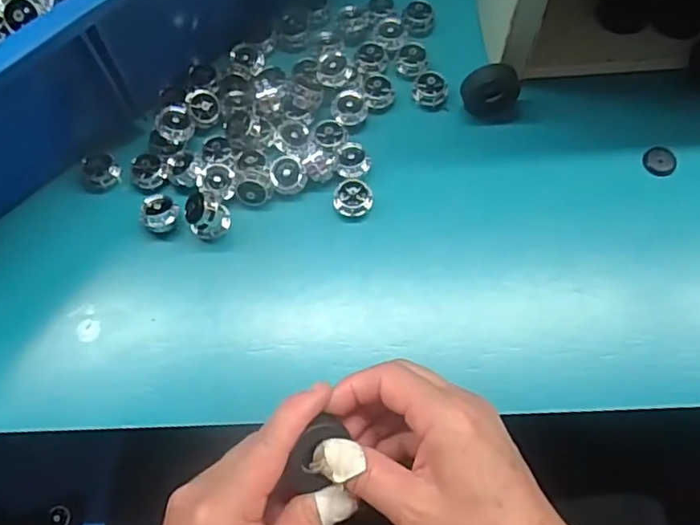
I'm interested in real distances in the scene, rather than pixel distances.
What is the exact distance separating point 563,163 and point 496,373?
16.0 centimetres

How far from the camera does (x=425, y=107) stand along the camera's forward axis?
430 millimetres

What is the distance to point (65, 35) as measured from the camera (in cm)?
31.8

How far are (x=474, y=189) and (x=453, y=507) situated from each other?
0.217 meters

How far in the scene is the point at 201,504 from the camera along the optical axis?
0.253 meters

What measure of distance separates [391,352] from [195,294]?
127 mm

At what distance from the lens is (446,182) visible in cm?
40.2

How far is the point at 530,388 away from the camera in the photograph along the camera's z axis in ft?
1.129

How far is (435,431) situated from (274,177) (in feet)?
0.661

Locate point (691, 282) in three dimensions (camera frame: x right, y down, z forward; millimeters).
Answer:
(215, 13, 375)

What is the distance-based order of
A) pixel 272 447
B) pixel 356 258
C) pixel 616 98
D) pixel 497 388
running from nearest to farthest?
pixel 272 447 → pixel 497 388 → pixel 356 258 → pixel 616 98

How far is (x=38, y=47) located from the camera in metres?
0.313

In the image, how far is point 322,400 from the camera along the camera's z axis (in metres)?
0.293

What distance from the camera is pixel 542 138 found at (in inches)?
16.45

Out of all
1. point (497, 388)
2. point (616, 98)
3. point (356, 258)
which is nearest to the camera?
point (497, 388)

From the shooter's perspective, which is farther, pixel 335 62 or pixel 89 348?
pixel 335 62

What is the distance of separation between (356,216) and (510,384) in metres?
0.142

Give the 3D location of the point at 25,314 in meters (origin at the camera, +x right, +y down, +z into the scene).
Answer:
(-0.207, 0.033, 0.375)

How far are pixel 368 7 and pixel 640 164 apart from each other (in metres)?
0.228

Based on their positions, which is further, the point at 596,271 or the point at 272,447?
the point at 596,271

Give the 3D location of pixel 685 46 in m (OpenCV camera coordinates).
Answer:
(0.249, -0.160, 0.446)

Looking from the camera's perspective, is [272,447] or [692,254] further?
[692,254]

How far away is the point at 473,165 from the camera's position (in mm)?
410
